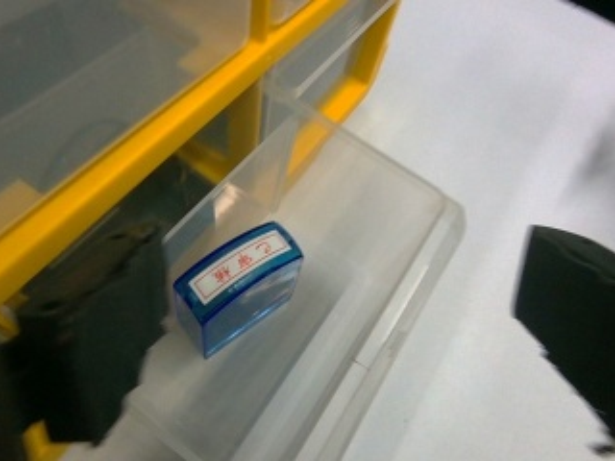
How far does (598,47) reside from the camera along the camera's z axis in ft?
1.32

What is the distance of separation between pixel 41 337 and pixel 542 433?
246 mm

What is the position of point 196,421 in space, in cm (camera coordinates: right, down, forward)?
(-5.2, 9.1, 19.6)

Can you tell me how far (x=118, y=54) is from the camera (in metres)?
0.10

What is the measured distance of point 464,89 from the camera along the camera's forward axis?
0.34 meters

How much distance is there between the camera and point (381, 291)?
244 mm

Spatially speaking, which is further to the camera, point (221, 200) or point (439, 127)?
point (439, 127)

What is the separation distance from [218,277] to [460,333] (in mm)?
158

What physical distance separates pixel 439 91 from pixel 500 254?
145mm

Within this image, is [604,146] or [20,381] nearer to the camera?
[20,381]

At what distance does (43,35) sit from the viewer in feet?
0.27

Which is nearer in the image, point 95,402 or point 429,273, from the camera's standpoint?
point 95,402

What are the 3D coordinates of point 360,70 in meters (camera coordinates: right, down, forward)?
(0.036, -0.110, 0.285)

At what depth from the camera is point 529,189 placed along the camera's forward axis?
0.30 metres

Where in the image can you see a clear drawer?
[358, 250]

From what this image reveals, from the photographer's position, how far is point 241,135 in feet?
0.65

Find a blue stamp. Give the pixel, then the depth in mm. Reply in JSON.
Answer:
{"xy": [239, 285], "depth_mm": 145}

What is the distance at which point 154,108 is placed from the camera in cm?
12.5

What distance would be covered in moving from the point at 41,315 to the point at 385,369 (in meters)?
0.09
